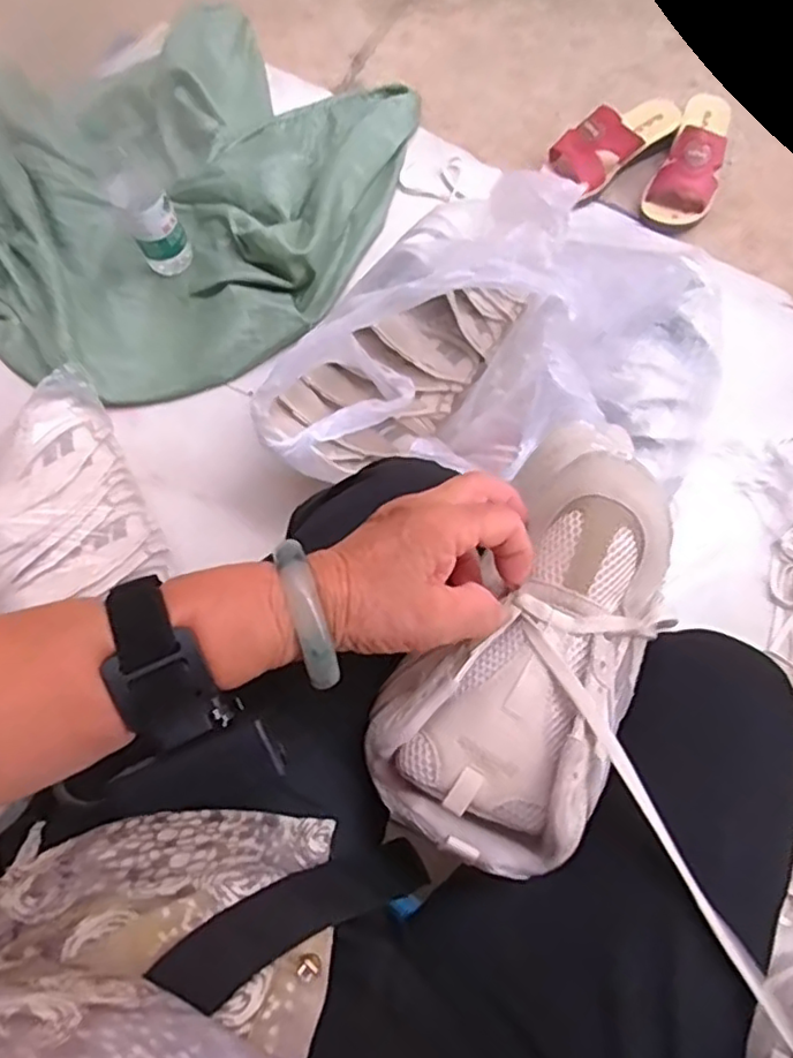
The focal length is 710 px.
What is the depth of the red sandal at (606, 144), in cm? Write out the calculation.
Opposite edges: (564, 178), (660, 99)
Physical span ≈ 17.2 cm
Span in the image = √((660 - 564)² + (178 - 99)²) = 124 px
Depth = focal length × physical span / span in the image = 710 × 17.2 / 124 = 98.5 cm
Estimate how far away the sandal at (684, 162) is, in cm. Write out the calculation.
Opposite edges: (725, 100), (663, 227)
Physical span ≈ 19.3 cm
Span in the image = √((725 - 663)² + (227 - 100)²) = 141 px
Depth = focal length × physical span / span in the image = 710 × 19.3 / 141 = 97.2 cm
